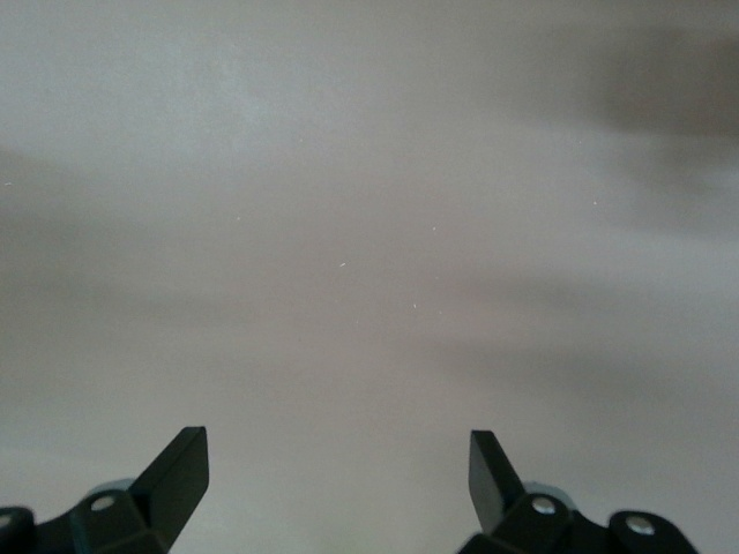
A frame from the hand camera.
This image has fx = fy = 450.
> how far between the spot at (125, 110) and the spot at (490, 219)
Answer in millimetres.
420 mm
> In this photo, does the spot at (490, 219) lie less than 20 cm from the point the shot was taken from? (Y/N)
N
